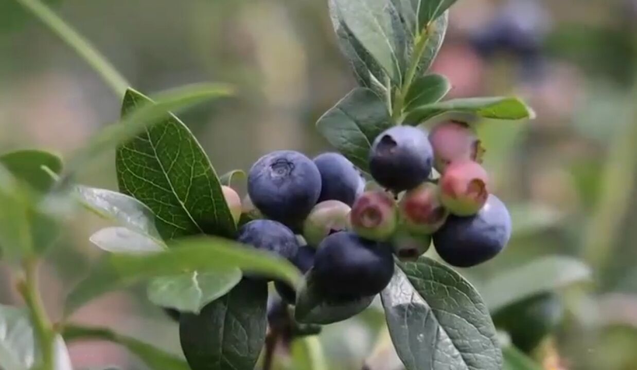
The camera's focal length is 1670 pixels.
### Would the pink unripe berry @ (463, 188) make it through a 2.5 cm-wide passage?
yep

### Depth to the unripe green berry @ (374, 216), please. Round it.
33 cm

### What is the longest dimension of the cluster of blueberries? Round it.
5 cm

### Now find how far the pink unripe berry @ (463, 188) is from the cluster of blueberries @ (374, 209). Round it.
2 cm

### How far does the camera sit from the blueberry @ (351, 267)? Round it.
33 cm

